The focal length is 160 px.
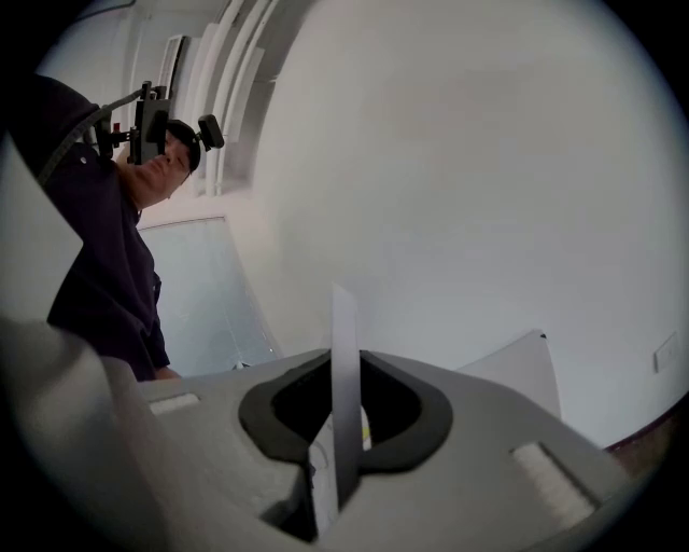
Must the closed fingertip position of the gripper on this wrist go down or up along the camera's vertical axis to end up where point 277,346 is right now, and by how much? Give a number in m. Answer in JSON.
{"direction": "down", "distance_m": 0.304}

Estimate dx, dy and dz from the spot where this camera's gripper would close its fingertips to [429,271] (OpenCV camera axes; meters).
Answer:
(0.216, -0.059, 0.279)

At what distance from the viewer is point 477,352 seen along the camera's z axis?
12.48 inches

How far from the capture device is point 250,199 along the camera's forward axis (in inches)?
54.04

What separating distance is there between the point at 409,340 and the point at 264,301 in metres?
0.748

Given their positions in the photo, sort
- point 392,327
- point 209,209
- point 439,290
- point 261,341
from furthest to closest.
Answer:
point 209,209 > point 261,341 > point 392,327 > point 439,290

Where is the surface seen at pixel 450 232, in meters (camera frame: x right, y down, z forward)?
(0.237, -0.093, 0.327)

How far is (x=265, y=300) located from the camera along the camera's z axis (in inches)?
33.08

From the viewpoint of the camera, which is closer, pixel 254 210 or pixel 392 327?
pixel 392 327

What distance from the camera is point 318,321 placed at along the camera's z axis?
0.857 metres

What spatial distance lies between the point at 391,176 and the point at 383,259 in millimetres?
237

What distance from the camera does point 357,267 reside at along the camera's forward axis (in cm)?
56.0

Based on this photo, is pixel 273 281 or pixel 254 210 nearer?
pixel 273 281

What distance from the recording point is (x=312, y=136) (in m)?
0.590

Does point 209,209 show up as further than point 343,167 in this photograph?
Yes

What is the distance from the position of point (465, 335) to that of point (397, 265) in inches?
10.13

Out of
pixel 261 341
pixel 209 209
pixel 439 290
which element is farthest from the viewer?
pixel 209 209

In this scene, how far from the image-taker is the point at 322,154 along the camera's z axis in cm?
57.0

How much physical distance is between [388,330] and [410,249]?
0.913 ft

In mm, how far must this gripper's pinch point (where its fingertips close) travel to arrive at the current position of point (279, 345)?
762

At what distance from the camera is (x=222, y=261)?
2.883 feet

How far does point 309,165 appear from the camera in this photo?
0.640 m

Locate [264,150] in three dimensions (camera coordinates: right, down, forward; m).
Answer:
(-0.636, -0.957, 1.010)

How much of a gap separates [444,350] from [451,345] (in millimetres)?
30

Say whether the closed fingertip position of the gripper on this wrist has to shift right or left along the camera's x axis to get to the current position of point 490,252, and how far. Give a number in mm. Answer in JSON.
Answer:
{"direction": "right", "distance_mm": 307}

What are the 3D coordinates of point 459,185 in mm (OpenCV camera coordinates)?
(245, -190, 286)

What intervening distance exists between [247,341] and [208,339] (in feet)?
0.619
